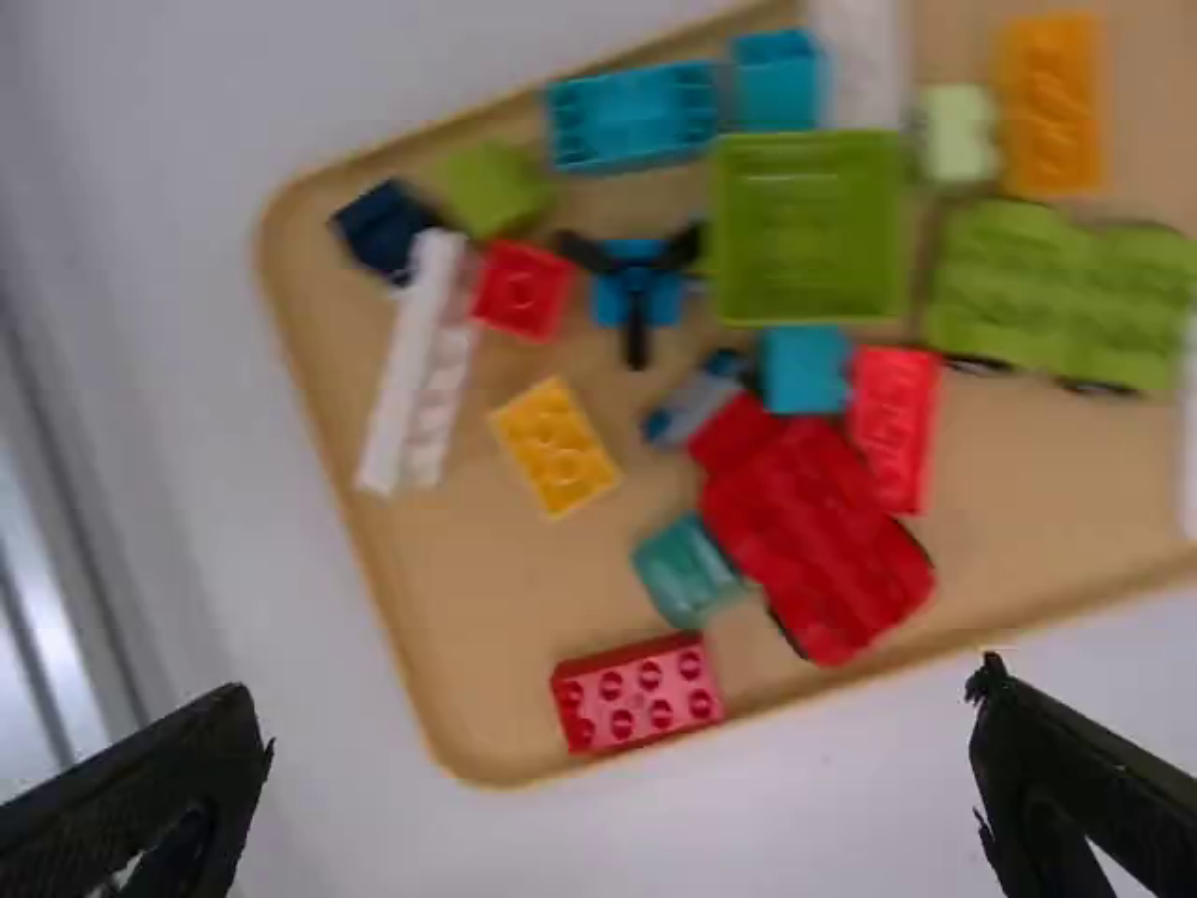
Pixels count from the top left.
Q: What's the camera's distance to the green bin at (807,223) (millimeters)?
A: 265 mm.
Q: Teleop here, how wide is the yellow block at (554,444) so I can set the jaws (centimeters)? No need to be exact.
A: 3 cm.
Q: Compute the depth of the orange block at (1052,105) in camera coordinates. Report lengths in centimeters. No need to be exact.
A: 26 cm.
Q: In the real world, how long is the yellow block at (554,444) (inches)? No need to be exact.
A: 2 in.
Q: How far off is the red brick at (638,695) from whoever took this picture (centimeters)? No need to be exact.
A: 29 cm.
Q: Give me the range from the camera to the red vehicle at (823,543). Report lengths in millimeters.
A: 267 mm.
